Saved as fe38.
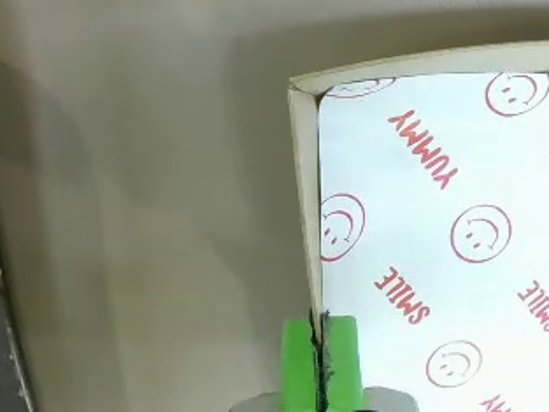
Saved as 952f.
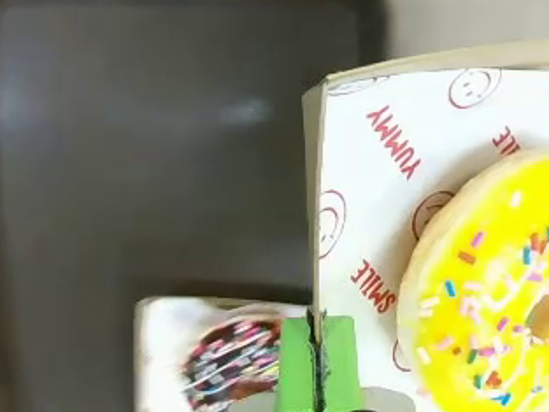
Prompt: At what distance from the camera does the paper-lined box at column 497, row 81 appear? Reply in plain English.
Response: The camera sees the paper-lined box at column 497, row 81 at a depth of 14.7 cm.

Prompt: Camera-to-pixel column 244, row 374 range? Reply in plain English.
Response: The camera's distance to pixel column 244, row 374 comes out to 39.9 cm.

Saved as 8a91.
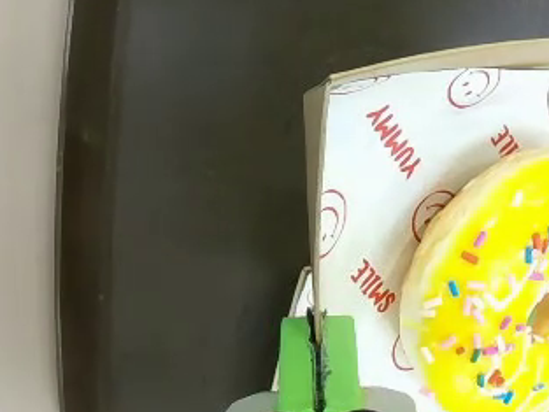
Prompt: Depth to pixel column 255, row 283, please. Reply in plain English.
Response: The range from the camera to pixel column 255, row 283 is 36.2 cm.

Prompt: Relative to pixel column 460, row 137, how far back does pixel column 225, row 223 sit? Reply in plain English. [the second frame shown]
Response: Behind pixel column 460, row 137, at a greater camera distance, sits pixel column 225, row 223, by 26.9 cm.

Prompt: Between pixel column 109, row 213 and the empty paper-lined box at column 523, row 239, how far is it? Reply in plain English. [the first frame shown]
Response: From the empty paper-lined box at column 523, row 239 to pixel column 109, row 213 it is 11.2 cm.

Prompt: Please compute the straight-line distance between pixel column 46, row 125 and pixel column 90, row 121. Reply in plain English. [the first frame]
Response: As the crow flies, pixel column 46, row 125 to pixel column 90, row 121 is 1.2 cm.

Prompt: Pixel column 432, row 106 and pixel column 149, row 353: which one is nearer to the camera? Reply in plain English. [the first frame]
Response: Of pixel column 149, row 353 and pixel column 432, row 106, the one nearer the lens is pixel column 432, row 106.

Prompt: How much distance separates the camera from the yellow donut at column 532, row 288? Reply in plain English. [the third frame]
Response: The camera is separated from the yellow donut at column 532, row 288 by 16.2 cm.

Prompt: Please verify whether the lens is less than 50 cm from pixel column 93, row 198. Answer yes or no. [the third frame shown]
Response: Yes

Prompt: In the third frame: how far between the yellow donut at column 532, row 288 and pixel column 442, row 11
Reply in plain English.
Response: Measured point to point, the yellow donut at column 532, row 288 and pixel column 442, row 11 are 19.4 cm apart.

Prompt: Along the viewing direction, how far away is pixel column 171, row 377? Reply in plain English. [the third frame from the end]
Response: Pixel column 171, row 377 has a depth from the camera of 18.5 cm.

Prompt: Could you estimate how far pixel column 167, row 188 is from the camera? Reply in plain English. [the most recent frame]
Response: Pixel column 167, row 188 is at a depth of 34.7 cm.

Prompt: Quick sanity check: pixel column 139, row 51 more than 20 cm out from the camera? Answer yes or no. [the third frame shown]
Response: Yes

